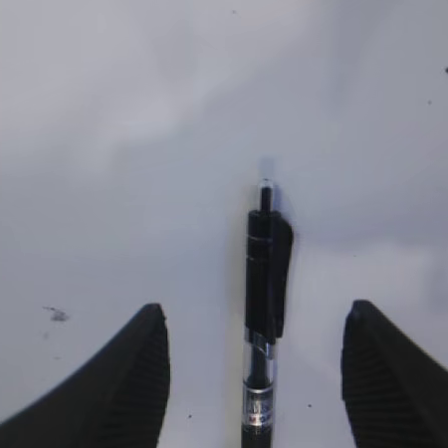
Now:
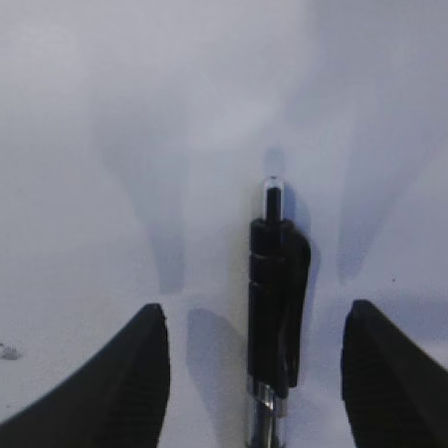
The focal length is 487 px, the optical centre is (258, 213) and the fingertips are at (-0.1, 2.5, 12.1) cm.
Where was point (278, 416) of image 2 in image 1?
[268, 358]
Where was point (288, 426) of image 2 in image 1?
[276, 365]
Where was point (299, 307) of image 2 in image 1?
[284, 275]
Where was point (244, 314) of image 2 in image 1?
[242, 281]
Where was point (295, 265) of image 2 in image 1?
[281, 244]
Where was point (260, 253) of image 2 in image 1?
[255, 236]
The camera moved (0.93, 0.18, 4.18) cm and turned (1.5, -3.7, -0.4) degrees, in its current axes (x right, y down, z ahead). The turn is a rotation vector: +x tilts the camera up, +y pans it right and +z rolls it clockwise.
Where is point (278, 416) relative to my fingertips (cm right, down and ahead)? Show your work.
Same point in image 1: (268, 358)
Lens distortion: small
Corrected for the turn = (268, 358) rotated by (-1.5, 3.7, 0.4) degrees = (299, 373)
Parallax in y = 373 - 416 = -43 px
Pixels from centre = 373 - 213 = 160 px
Depth = (focal length × move down - pixels from centre × move ahead) / parallax = (487 × 0.18 - 160 × 4.18) / (-43) = (87.66 - 668.8) / (-43) = -581.14 / (-43) = 13.5 cm
Right of the camera = (x - centre x) × depth / focal length = (278 - 258) × 13.5 / 487 = 0.6 cm
Down from the camera = (y - centre y) × depth / focal length = (416 - 213) × 13.5 / 487 = 5.6 cm
Offset = (right, down, depth) - fingertips = (0.6, 5.6, 13.5) - (-0.1, 2.5, 12.1) = (0.7, 3.1, 1.4) cm
Between the fingers? no
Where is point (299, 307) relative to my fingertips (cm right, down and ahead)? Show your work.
Same point in image 1: (284, 275)
Lens distortion: small
Corrected for the turn = (284, 275) rotated by (-1.5, 3.7, 0.4) degrees = (315, 289)
Parallax in y = 289 - 307 = -18 px
Pixels from centre = 289 - 213 = 76 px
Depth = (focal length × move down - pixels from centre × move ahead) / parallax = (487 × 0.18 - 76 × 4.18) / (-18) = (87.66 - 317.68) / (-18) = -230.02 / (-18) = 12.8 cm
Right of the camera = (x - centre x) × depth / focal length = (299 - 258) × 12.8 / 487 = 1.1 cm
Down from the camera = (y - centre y) × depth / focal length = (307 - 213) × 12.8 / 487 = 2.5 cm
Offset = (right, down, depth) - fingertips = (1.1, 2.5, 12.8) - (-0.1, 2.5, 12.1) = (1.2, 0.0, 0.7) cm
Between the fingers? maybe
